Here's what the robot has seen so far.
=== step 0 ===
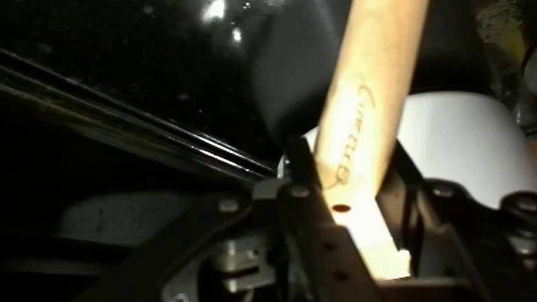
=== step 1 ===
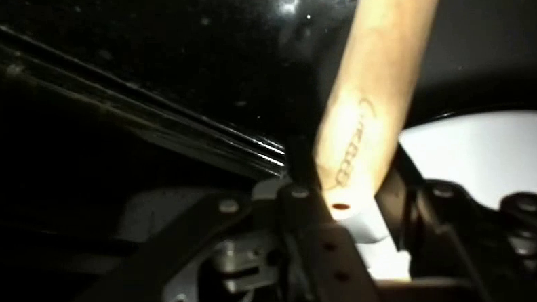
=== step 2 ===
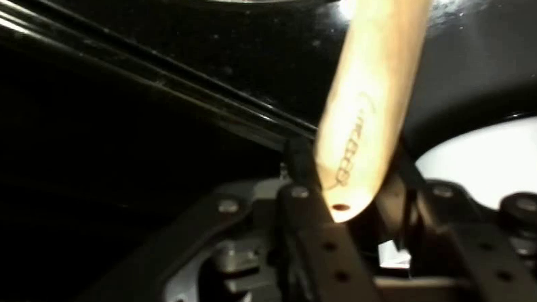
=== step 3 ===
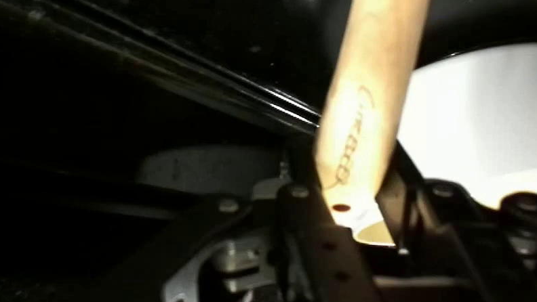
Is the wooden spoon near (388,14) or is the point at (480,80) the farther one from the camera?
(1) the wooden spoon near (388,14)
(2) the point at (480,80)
2
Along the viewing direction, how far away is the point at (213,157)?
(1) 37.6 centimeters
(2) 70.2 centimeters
1
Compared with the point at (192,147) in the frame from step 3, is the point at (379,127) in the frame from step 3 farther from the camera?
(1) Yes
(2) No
2
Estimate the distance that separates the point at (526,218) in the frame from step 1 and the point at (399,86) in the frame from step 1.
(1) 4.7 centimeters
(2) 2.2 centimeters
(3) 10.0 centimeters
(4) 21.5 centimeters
1
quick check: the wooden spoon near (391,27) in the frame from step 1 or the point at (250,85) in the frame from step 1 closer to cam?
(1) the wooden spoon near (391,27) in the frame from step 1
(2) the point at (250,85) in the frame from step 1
1
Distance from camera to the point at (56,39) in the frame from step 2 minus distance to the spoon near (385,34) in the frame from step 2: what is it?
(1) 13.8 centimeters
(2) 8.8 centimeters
1
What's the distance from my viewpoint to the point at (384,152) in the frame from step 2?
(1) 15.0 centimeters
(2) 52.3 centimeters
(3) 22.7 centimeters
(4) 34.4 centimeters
1
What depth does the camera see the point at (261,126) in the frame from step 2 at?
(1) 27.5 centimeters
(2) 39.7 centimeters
2
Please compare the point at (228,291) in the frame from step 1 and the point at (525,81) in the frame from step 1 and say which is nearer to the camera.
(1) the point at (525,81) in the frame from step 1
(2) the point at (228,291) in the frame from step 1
2
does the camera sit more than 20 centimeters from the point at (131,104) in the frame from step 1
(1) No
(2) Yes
2
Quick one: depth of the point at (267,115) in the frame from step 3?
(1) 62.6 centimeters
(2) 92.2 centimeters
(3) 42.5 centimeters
3
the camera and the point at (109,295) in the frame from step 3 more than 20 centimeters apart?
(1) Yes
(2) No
2
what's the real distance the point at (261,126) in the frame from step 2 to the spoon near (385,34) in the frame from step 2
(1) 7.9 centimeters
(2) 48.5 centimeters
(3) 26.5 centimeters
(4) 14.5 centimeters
3
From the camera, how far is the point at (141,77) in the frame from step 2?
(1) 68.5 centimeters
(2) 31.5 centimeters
2
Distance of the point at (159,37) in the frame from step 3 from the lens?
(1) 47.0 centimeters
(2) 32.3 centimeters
2
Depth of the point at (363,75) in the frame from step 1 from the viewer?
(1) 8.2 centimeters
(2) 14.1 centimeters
2
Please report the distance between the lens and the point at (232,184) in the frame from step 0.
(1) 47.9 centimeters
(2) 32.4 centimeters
1
